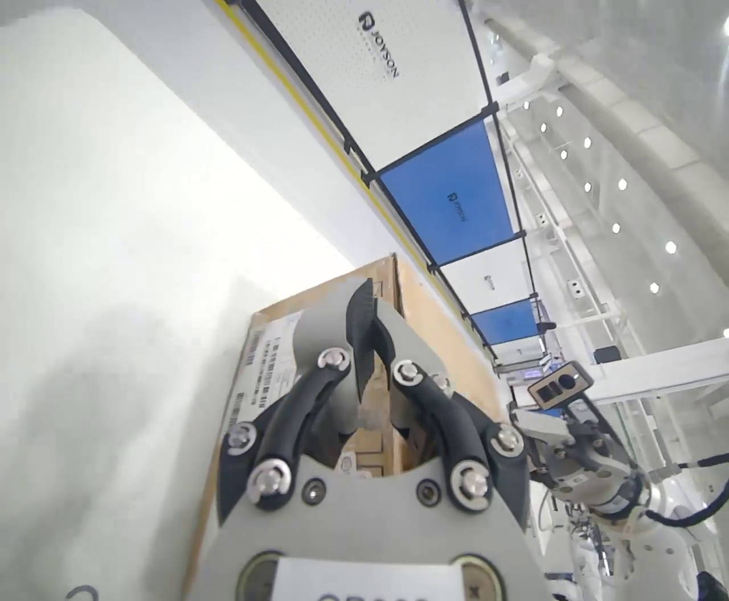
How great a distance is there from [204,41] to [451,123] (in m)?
1.622

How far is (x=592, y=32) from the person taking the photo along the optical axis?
13.027ft

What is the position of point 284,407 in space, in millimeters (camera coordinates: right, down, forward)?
(-25, 30, 76)

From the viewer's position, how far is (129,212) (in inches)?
7.94

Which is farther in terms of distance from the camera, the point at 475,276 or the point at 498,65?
the point at 498,65

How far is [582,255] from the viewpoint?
5481mm

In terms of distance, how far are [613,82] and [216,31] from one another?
19.819 feet

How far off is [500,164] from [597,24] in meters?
4.433

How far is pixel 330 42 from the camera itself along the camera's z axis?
1.615 m

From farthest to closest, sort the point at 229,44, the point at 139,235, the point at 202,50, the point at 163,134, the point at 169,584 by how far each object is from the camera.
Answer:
1. the point at 229,44
2. the point at 202,50
3. the point at 163,134
4. the point at 139,235
5. the point at 169,584

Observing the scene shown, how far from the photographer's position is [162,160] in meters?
0.233

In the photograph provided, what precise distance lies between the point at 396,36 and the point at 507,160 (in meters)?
1.311

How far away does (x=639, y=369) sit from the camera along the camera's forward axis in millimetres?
4049

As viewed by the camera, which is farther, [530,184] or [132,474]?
[530,184]

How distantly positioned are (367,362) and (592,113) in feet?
22.086

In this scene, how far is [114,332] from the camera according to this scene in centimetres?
17.5

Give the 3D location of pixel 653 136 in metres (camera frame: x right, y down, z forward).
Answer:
(4.250, -2.473, 3.655)

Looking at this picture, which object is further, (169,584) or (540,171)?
(540,171)

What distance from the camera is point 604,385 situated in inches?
169.98

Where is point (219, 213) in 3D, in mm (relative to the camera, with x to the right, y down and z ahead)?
(-155, -89, 272)

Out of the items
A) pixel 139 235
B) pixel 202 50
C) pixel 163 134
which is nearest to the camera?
pixel 139 235

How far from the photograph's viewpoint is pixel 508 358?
5251mm

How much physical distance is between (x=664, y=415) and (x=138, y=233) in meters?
6.703
